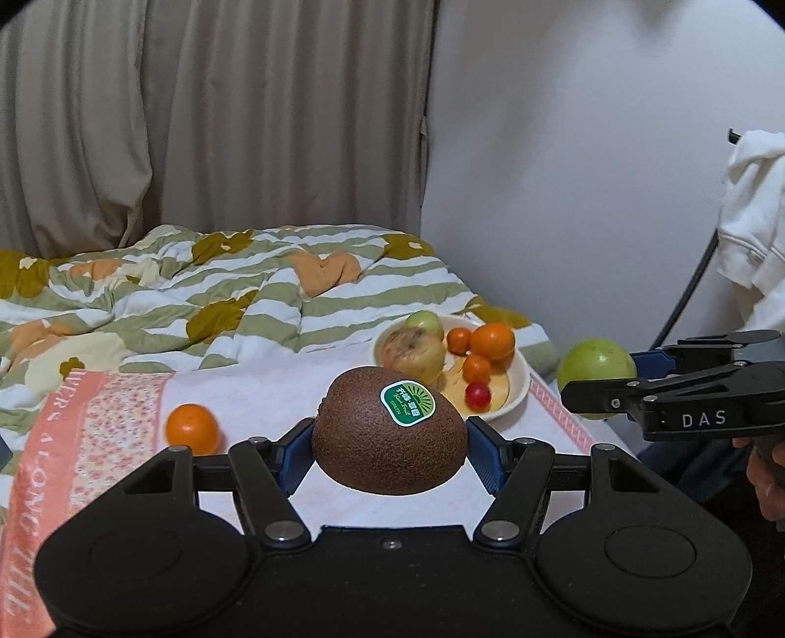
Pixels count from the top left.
> If you measured straight from the kiwi at (x=361, y=446) to the red cherry tomato at (x=478, y=393) with a ruler, what would you get? Use a full sentence.
Measured in 3D, the distance from the kiwi at (x=361, y=446) to the red cherry tomato at (x=478, y=393) is 30.4 centimeters.
> Please tell me the depth of the kiwi at (x=361, y=446) as seen from the camera. Use a full sentence.
The distance from the camera to the kiwi at (x=361, y=446) is 12.3 centimeters.
> How wide does the hand have to open to take the kiwi at (x=361, y=446)? Use a full sentence.
Side to side, the width of the kiwi at (x=361, y=446) is about 5.7 centimeters.
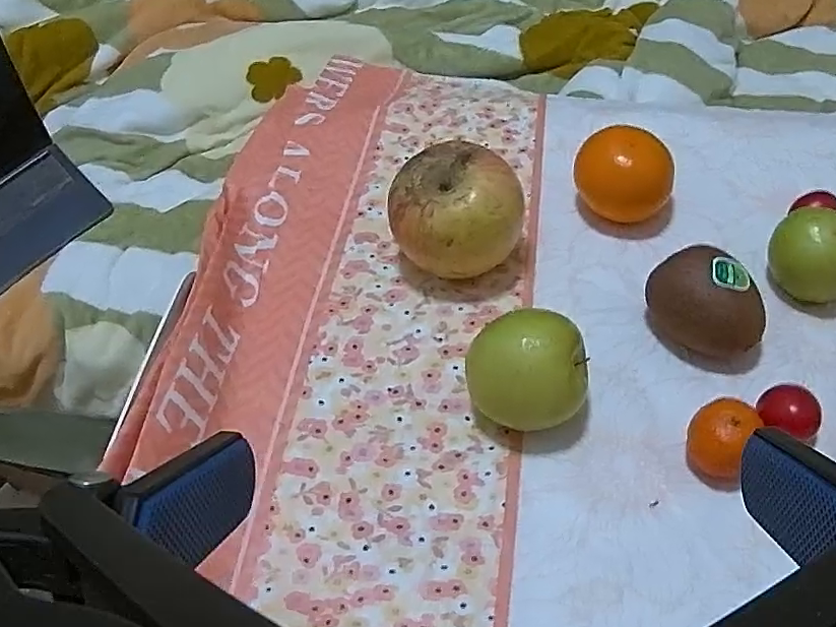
> If you measured straight from the green apple at (x=523, y=362) to the orange at (x=625, y=169) with a ruler, what would you get? Use a full sentence.
Measured in 3D, the distance from the green apple at (x=523, y=362) to the orange at (x=625, y=169) is 14.8 centimeters.
> Please tell me the depth of the kiwi as seen from the camera. Use a full sentence.
The distance from the camera to the kiwi is 35.6 centimeters.
> How wide does the hand have to open to take the green apple at (x=523, y=362)? Use a full sentence.
Side to side, the width of the green apple at (x=523, y=362) is about 5.3 centimeters.
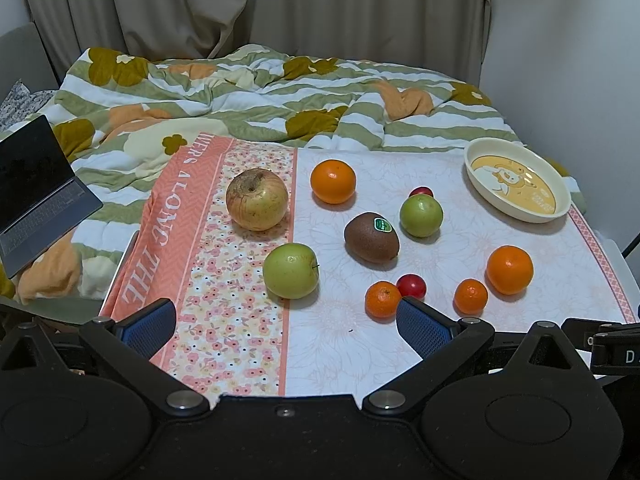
> If you measured straight from the green sticker at (x=379, y=222) to the orange at (x=333, y=179) with a ruler, what would you get? Use a full sentence.
Measured in 3D, the distance from the green sticker at (x=379, y=222) to the orange at (x=333, y=179) is 8.8 centimeters.
> Please tell me the depth of the green apple at (x=290, y=266) as seen from the camera. Use a full sentence.
The distance from the camera to the green apple at (x=290, y=266) is 31.9 centimeters.
